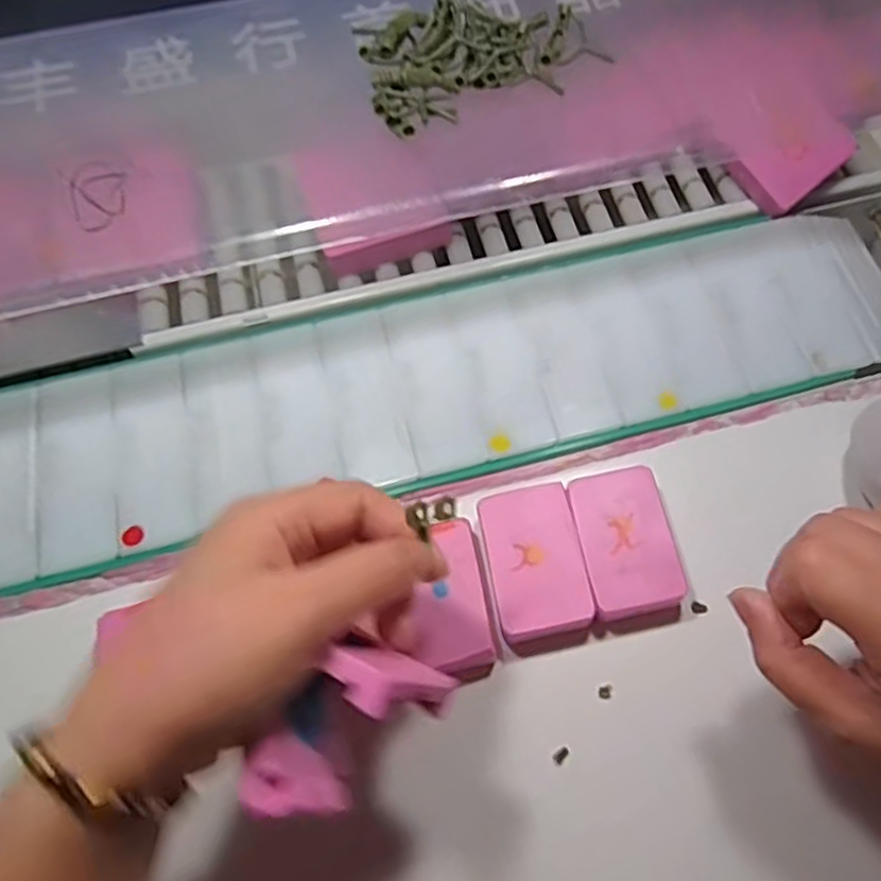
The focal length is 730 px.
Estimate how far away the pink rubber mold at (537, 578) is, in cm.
35.9
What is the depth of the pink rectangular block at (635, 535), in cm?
36.5
